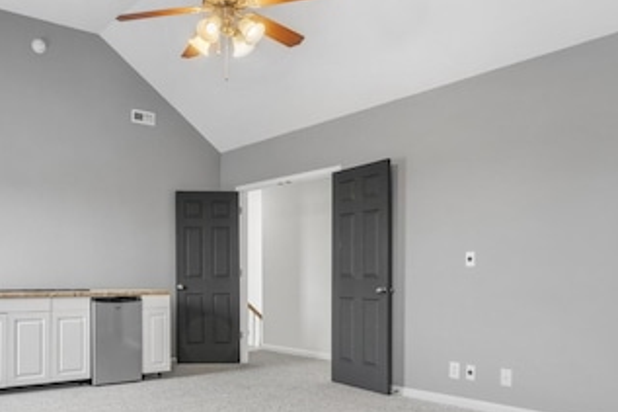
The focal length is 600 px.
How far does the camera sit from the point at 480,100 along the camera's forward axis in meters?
5.31

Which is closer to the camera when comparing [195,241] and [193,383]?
[193,383]

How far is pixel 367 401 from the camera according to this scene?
5.16m

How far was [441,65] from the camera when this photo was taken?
5374 millimetres

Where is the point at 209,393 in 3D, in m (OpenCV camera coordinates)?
(-0.90, 1.70, 5.28)

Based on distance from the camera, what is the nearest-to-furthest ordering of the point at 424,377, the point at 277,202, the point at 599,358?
the point at 599,358
the point at 424,377
the point at 277,202

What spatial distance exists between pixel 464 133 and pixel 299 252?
3.87 m

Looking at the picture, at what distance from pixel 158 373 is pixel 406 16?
4.06 m

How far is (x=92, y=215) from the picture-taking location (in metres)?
6.45

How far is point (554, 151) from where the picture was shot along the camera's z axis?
192 inches

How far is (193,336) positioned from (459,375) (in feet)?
10.4

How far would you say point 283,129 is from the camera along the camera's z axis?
6952 mm

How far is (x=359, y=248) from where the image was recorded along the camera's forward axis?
19.5 feet

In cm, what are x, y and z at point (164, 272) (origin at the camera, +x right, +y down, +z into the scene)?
(-172, 79, 698)

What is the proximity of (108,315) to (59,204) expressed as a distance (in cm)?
144

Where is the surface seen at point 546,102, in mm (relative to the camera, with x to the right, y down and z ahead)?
(1680, -720, 4939)

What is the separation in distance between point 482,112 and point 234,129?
9.89 feet

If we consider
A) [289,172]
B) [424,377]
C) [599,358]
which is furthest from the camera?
[289,172]

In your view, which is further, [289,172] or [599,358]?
[289,172]

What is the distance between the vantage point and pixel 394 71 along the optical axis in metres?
5.59

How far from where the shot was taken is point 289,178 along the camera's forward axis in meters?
6.88

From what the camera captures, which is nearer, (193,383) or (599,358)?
(599,358)

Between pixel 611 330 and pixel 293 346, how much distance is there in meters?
4.80
